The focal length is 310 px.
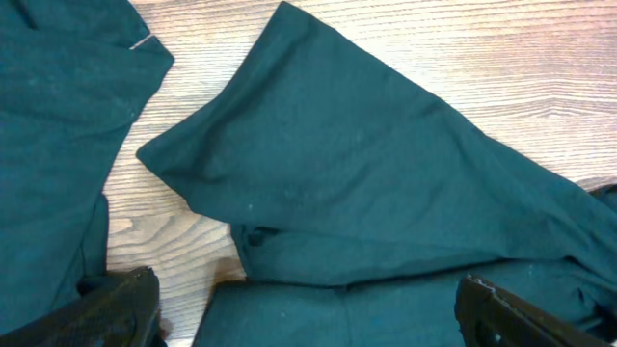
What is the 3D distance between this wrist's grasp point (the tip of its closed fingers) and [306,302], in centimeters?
23.3

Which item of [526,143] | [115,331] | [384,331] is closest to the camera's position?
[115,331]

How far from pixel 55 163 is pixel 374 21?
0.347 m

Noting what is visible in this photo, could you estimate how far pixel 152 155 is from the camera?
11.76 inches

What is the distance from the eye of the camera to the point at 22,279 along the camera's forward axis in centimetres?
26.8

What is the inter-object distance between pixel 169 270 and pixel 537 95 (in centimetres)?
46.5

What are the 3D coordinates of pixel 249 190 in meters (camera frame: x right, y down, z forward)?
(-0.061, 0.016, 0.316)

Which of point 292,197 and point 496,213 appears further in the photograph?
point 496,213

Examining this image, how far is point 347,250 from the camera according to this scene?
33.7 centimetres

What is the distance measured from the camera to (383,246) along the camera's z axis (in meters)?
0.344

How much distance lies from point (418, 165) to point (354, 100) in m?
0.103

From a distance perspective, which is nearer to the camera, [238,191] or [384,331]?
[238,191]

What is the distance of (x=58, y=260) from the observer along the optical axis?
275 millimetres

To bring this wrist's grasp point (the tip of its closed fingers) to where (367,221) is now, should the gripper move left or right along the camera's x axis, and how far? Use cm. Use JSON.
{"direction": "right", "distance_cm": 6.4}

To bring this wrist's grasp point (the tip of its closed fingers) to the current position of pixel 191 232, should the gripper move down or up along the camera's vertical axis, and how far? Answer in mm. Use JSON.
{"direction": "down", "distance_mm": 24}

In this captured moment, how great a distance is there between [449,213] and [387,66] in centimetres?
18.1

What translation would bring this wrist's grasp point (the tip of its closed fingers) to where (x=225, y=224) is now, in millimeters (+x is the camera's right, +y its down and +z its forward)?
(-84, 16, 220)

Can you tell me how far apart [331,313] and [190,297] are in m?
0.142

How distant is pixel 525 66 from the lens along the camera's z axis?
378 millimetres

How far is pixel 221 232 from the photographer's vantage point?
0.315 meters

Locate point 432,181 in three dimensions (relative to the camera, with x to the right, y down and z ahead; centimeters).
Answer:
(13.9, 0.8, 35.5)

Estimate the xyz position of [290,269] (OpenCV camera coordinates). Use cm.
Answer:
(-2.0, 9.9, 32.6)

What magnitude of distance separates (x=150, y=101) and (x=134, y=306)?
27.0cm

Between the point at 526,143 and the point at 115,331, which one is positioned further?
the point at 526,143

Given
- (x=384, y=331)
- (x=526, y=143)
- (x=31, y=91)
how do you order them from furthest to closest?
(x=526, y=143)
(x=384, y=331)
(x=31, y=91)

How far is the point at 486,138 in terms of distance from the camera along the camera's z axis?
0.365 metres

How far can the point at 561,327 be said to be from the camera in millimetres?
62
